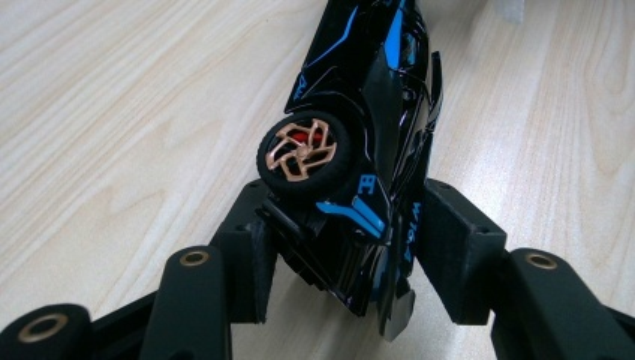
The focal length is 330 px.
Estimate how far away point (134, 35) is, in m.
0.183
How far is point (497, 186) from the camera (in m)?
0.138
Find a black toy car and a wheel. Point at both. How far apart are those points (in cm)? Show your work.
Black toy car: pixel (342, 158), depth ≈ 6.7 cm
Wheel: pixel (303, 159), depth ≈ 6.9 cm
Gap across the image ≈ 0.8 cm
Depth gap = 6.9 - 6.7 = 0.2 cm
Total distance = √(gap across the image² + depth gap²) = √(0.8² + 0.2²) = 0.8 cm
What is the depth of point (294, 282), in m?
0.121
